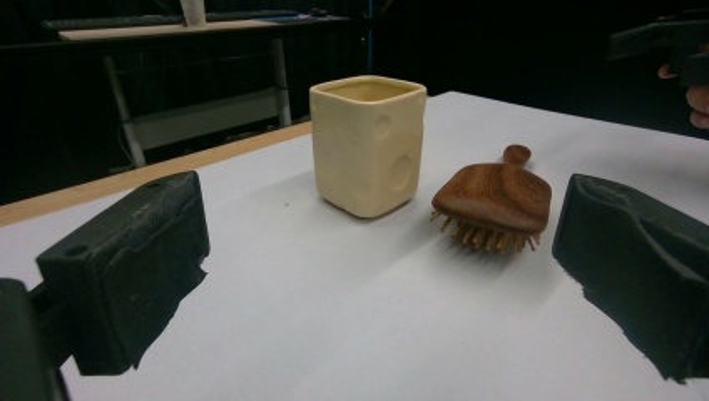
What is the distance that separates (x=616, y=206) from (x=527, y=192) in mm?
226

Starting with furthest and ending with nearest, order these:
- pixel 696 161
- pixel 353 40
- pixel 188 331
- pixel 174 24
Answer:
pixel 353 40, pixel 174 24, pixel 696 161, pixel 188 331

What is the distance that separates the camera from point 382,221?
13.13 inches

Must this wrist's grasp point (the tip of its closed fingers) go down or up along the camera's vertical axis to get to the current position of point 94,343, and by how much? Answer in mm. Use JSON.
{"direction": "down", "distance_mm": 22}

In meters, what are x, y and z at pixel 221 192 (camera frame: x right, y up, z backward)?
(-0.141, 0.008, -0.385)

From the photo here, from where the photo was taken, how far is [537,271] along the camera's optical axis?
0.901ft

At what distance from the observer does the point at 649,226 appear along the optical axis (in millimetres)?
68

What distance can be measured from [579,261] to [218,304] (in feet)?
0.738

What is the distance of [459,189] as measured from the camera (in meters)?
0.279

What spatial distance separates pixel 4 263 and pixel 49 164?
1421mm

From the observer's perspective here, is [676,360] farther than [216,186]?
No

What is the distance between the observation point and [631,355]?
0.211m

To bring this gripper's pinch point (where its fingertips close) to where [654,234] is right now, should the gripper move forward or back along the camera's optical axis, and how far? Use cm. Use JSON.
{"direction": "back", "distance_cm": 4.4}

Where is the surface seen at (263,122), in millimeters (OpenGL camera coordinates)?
(-552, 472, -2195)

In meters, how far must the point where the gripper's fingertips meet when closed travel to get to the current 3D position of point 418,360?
0.136

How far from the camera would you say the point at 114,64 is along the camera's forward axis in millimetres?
1336

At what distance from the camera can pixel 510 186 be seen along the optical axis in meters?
0.288

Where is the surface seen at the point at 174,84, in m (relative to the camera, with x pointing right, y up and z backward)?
(-0.909, 0.589, -1.825)

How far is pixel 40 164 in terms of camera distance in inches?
54.17

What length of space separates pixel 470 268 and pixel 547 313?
60 millimetres

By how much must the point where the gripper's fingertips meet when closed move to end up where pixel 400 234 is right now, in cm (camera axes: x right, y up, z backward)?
(3.0, -2.8, -20.5)

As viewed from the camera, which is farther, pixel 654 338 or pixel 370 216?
pixel 370 216

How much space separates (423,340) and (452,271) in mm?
70

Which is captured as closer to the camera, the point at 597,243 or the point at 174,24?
the point at 597,243

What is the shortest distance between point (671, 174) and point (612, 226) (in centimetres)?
45.7

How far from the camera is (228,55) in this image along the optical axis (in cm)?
192.5

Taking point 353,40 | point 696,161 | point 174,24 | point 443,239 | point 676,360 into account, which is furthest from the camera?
point 353,40
